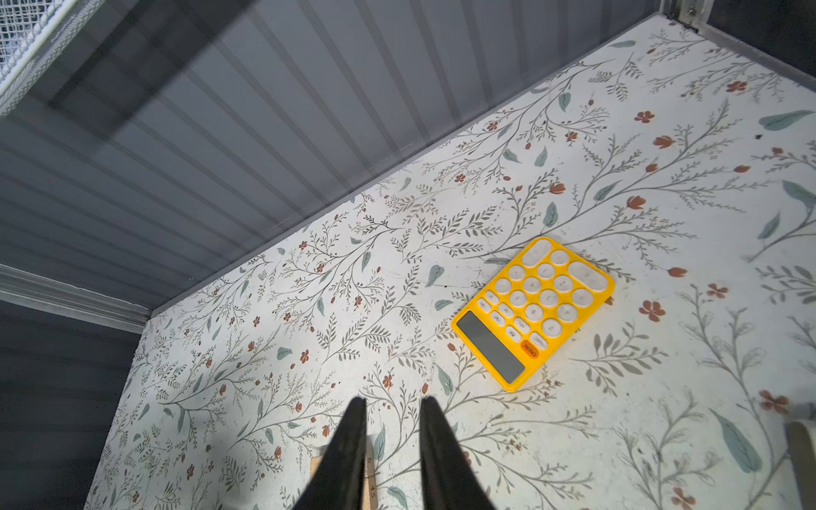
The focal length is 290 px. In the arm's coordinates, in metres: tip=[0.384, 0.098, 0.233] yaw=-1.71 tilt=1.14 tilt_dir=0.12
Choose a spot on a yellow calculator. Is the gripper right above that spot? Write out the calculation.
Yellow calculator: pixel (535, 309)
Going straight down, the gripper lands at: (509, 440)
Offset right in the image ≈ 0.049 m
Offset up in the image ≈ 0.100 m
Image right, in the arm's axes = (cos(yaw), sin(yaw)) = (cos(-1.71), sin(-1.71)) = (-0.139, -0.990)
Image up, in the arm's axes = (-sin(yaw), cos(yaw)) = (0.990, -0.139)
Move = offset right × image right + offset up × image up = 0.049 × (-0.139, -0.990) + 0.100 × (0.990, -0.139) = (0.092, -0.062) m
Target = tip + move = (0.384, 0.098) + (0.092, -0.062) = (0.476, 0.036) m
Length of the move = √(0.092² + (-0.062)²) = 0.111 m
Lined up (within 0.02 m)? 0.111 ≥ 0.02, so no
